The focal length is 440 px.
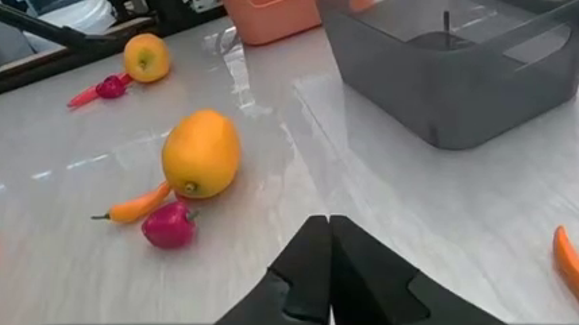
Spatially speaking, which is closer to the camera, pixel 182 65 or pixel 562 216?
pixel 562 216

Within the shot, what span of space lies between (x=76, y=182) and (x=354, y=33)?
11.17 inches

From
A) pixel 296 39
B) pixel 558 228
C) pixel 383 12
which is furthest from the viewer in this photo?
pixel 296 39

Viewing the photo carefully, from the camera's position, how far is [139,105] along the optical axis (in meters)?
0.509

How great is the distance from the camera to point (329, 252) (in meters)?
0.084

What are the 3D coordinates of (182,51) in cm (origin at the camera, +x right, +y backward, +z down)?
(-15.0, -61.4, -15.6)

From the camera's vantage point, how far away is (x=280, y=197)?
0.319m

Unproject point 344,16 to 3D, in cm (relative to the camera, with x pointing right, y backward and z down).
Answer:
(4.3, -33.8, -11.3)

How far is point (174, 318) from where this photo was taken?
0.258 metres

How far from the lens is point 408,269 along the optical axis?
0.076 metres

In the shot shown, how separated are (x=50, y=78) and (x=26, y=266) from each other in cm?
44.2

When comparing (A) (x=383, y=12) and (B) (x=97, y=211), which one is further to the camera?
(A) (x=383, y=12)

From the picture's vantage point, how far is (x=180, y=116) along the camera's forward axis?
0.460 metres

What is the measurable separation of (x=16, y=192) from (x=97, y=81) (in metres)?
0.237

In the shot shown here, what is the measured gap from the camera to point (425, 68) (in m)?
0.265

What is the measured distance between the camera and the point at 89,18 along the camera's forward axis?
229.7 centimetres

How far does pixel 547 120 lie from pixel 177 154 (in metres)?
0.262

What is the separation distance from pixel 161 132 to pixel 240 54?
170 mm

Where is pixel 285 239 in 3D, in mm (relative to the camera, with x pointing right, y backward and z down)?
(-3, -285, 50)

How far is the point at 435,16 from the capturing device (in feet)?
1.442

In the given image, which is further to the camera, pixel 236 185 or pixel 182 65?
pixel 182 65

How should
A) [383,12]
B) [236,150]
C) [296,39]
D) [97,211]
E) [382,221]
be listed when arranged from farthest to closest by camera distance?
1. [296,39]
2. [383,12]
3. [97,211]
4. [236,150]
5. [382,221]

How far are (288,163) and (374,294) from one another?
0.923 ft
